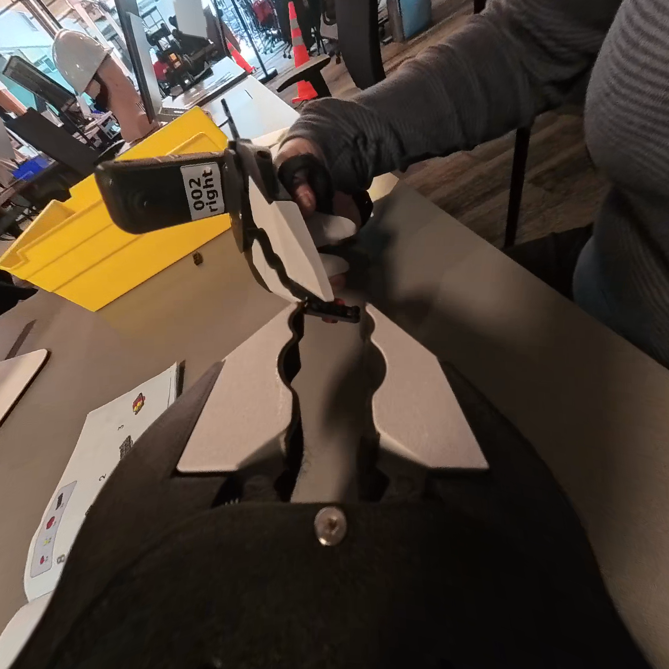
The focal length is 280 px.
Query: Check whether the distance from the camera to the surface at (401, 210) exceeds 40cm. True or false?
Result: False.
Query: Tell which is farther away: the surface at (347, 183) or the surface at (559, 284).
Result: surface at (559, 284)
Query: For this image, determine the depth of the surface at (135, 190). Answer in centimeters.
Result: 18.7
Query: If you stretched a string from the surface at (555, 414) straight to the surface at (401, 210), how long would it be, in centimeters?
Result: 20.5
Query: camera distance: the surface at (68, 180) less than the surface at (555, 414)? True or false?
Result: False.
